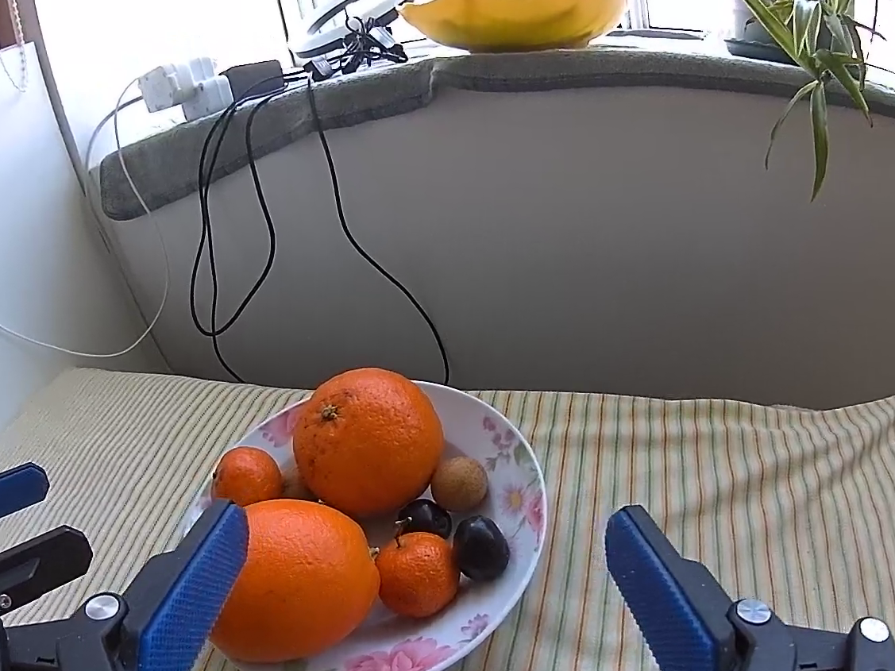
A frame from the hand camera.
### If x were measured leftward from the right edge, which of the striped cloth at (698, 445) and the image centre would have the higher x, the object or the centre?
the centre

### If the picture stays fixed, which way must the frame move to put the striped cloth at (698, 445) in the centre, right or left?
right

